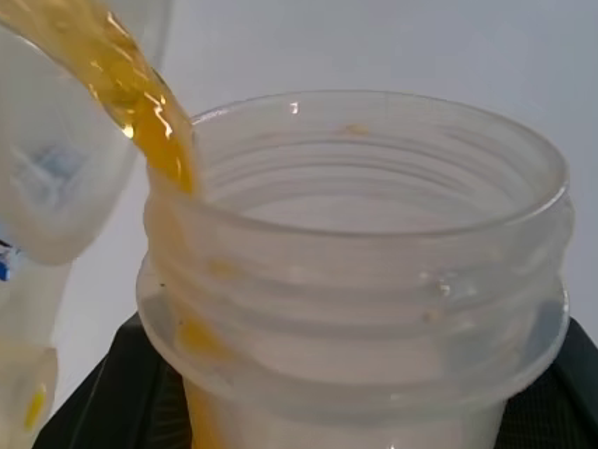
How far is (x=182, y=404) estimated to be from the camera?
0.071m

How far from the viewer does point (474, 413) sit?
0.231ft

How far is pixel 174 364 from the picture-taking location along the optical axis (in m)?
0.069

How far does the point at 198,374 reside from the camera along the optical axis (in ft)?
0.221

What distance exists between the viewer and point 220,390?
0.218 ft

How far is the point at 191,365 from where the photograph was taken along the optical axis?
0.225ft

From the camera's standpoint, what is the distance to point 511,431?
76 mm

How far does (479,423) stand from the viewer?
0.239 ft
